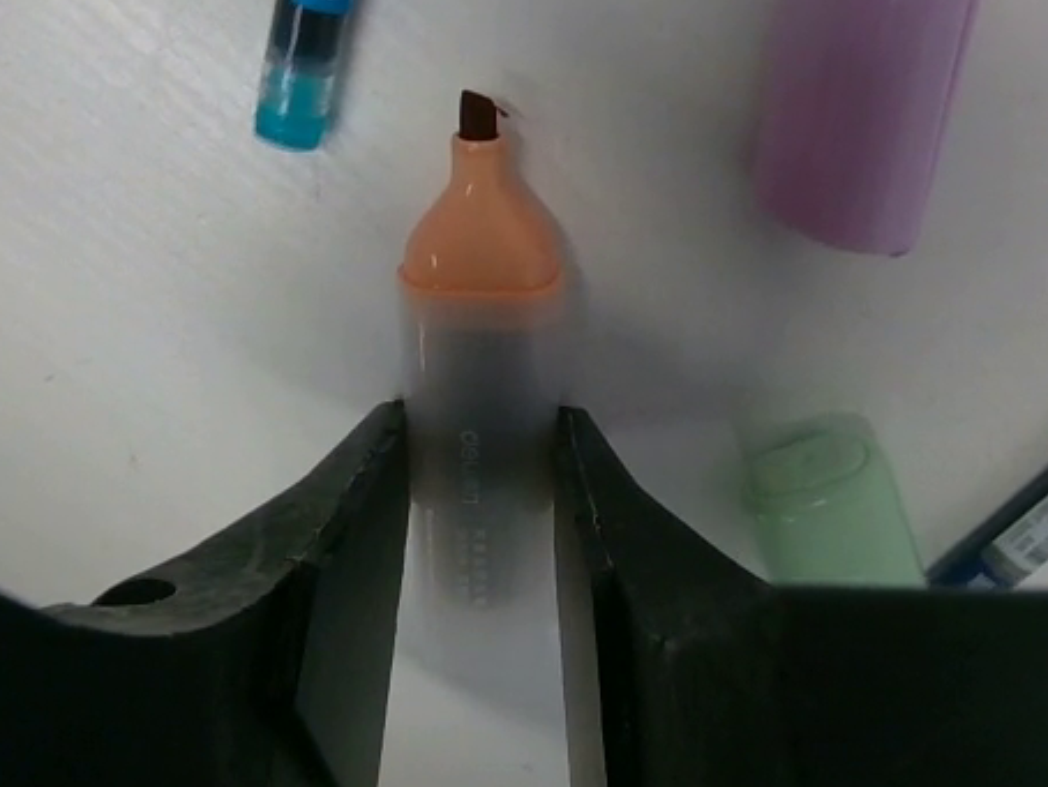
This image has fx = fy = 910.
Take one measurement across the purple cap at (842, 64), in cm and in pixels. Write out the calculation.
Physical size ≈ 2.3 cm
Opposite edges: (766, 50), (954, 86)
Apparent size = √((954 - 766)² + (86 - 50)²) = 191 px
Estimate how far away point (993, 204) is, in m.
0.128
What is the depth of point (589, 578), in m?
0.081
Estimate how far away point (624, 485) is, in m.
0.106
